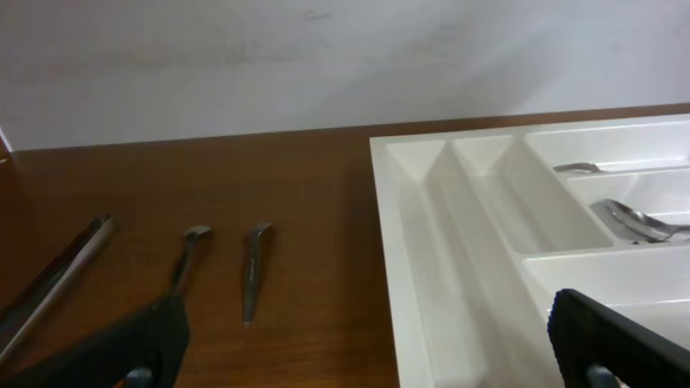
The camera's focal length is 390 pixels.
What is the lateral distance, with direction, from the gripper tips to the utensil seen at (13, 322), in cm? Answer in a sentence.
The left/right displacement of the utensil seen at (13, 322) relative to the tool tip is 28.8 cm to the left.

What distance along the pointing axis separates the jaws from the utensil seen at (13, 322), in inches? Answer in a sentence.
The forward offset of the utensil seen at (13, 322) from the gripper's fingertips along the gripper's axis is 6.0 in.

